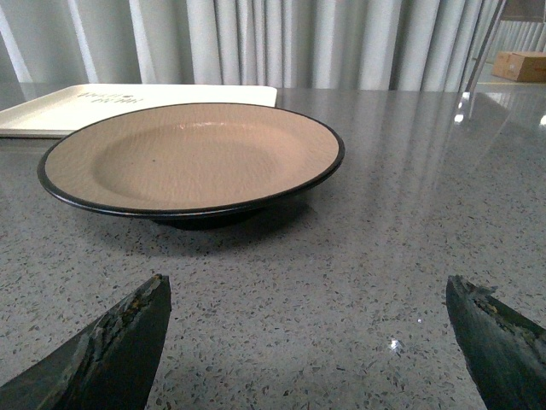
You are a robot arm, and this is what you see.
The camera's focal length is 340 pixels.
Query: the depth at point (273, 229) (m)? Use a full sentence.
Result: From the viewpoint of this photo, point (273, 229) is 0.249 meters away.
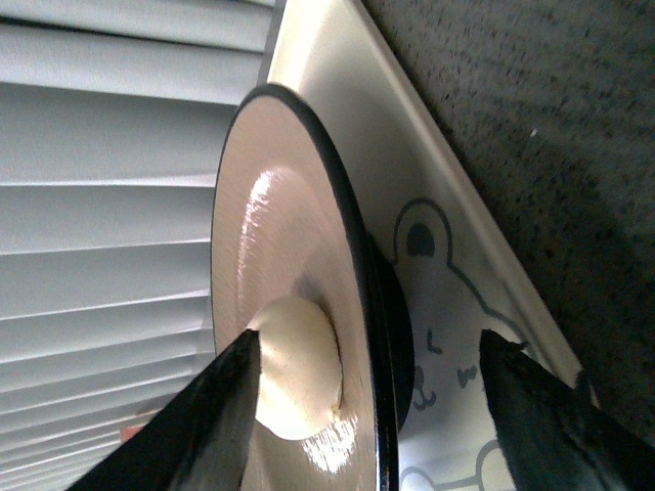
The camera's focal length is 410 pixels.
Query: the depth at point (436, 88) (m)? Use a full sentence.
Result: From the viewpoint of this photo, point (436, 88) is 0.143 meters away.
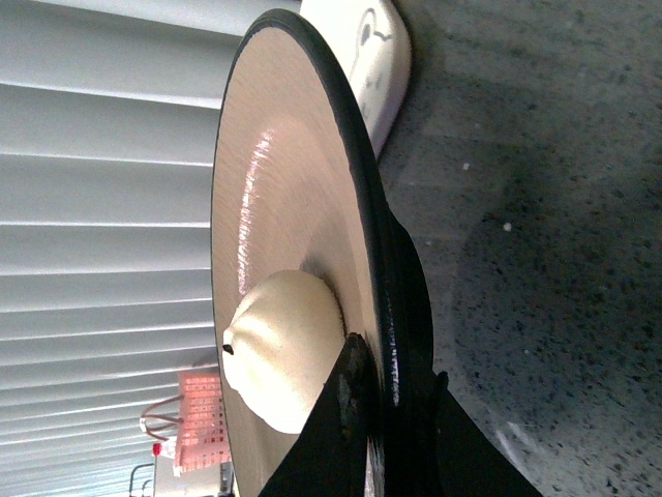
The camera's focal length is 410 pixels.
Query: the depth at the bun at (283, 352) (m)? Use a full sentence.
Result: From the viewpoint of this photo, the bun at (283, 352) is 0.138 meters away.
